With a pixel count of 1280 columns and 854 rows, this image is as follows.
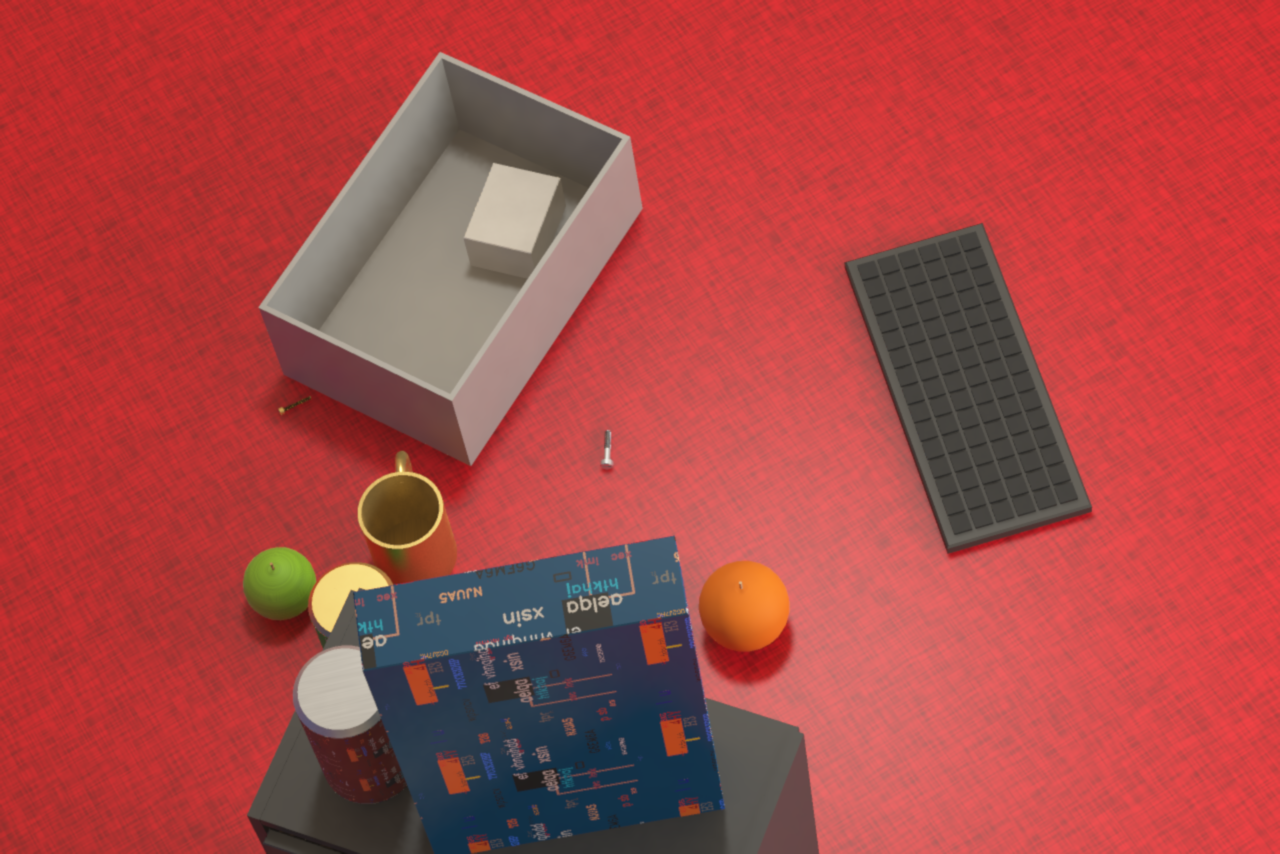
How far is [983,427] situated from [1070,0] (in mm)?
467

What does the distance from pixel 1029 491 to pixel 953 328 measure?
17.3 centimetres

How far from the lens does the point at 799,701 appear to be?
2.925 meters

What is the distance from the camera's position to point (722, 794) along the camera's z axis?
2326 mm

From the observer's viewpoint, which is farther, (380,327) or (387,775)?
(380,327)

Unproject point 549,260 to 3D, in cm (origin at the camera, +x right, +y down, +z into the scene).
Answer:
(-7.9, -14.5, 301.9)

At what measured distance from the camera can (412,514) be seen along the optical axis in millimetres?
3029

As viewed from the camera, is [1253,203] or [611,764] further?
[1253,203]

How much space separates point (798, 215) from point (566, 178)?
0.218 m

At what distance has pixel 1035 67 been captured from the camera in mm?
3205

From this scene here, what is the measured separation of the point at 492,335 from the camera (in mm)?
2983

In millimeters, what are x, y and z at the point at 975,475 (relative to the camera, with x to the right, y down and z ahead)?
(289, 42, 2992)

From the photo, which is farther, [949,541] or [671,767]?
[949,541]

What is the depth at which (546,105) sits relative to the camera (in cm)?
309.1

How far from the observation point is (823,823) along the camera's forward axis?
9.419 feet

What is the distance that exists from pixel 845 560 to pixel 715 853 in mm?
699

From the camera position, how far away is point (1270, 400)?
301.9cm
